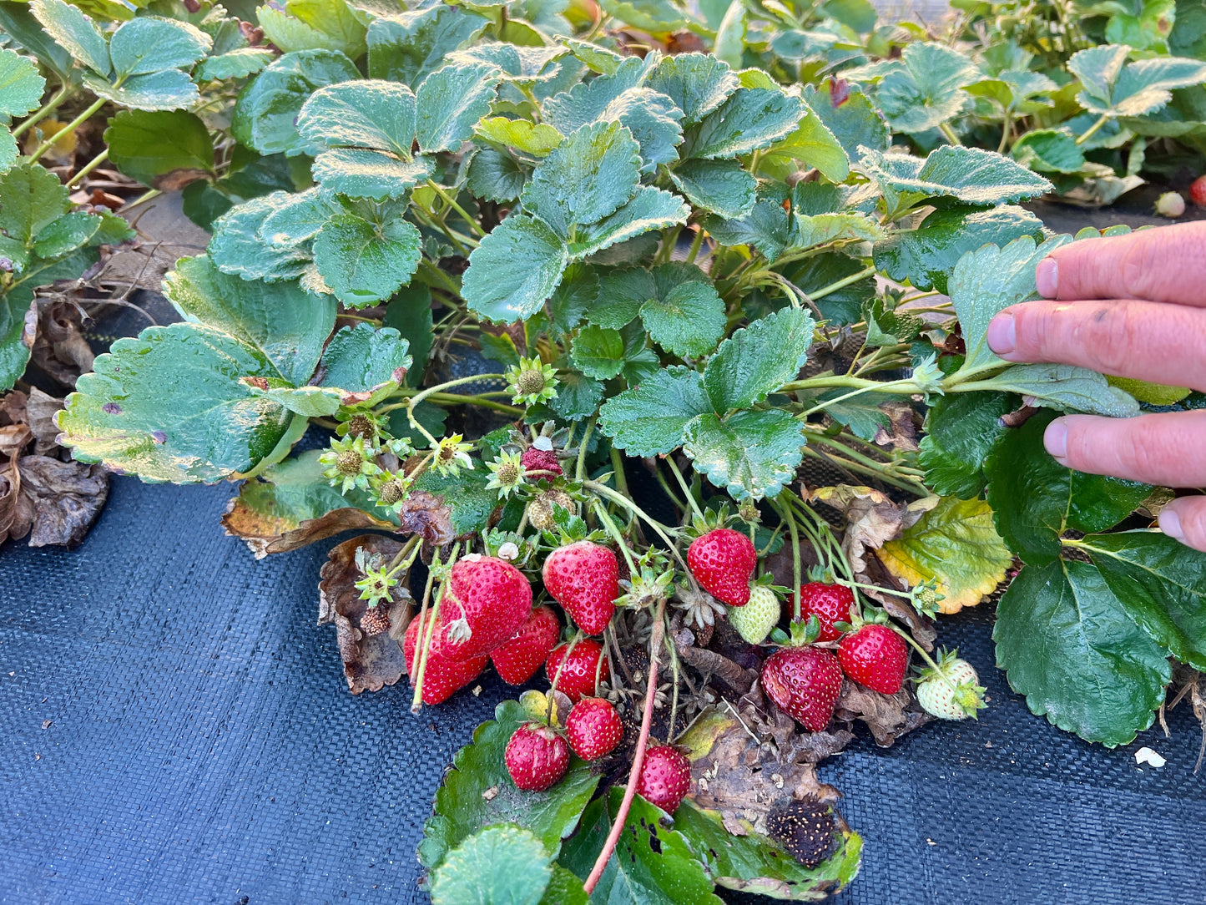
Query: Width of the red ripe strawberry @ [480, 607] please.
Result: around 2.5 centimetres
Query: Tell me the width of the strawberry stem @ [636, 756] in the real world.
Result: around 0.3 centimetres
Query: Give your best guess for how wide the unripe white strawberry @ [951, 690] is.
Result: around 2.0 centimetres
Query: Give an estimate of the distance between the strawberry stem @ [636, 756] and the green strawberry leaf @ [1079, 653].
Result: around 15.4 centimetres
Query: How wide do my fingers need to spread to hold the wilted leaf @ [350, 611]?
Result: around 3.3 centimetres
